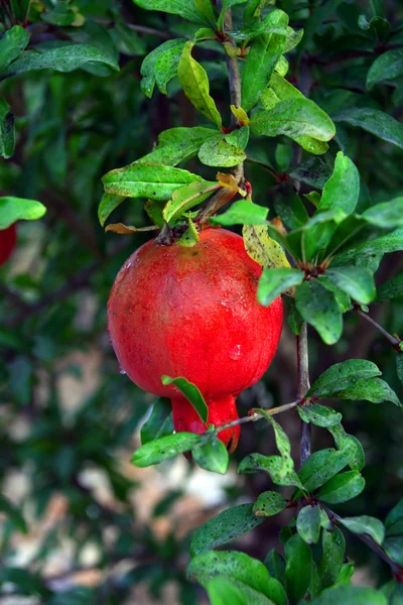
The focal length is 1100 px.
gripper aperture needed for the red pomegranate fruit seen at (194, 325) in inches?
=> 3.3
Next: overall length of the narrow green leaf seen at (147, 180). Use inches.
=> 1.9
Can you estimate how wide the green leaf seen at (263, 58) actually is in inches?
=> 0.6
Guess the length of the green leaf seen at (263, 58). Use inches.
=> 2.0
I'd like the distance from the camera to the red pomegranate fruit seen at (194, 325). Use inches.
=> 20.9
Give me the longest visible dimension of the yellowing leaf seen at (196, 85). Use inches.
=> 1.7
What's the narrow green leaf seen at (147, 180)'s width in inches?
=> 0.6
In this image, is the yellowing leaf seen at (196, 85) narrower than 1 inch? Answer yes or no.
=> Yes.
